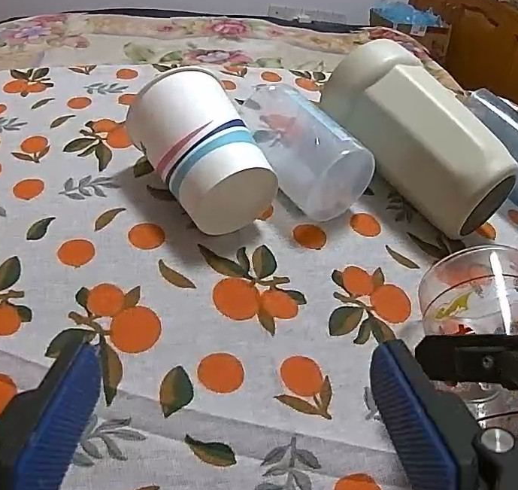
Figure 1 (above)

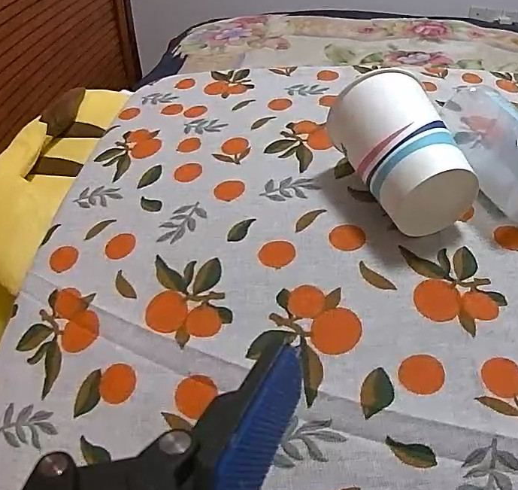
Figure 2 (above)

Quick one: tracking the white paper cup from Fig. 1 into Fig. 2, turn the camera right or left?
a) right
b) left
a) right
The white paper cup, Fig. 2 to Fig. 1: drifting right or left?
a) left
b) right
a) left
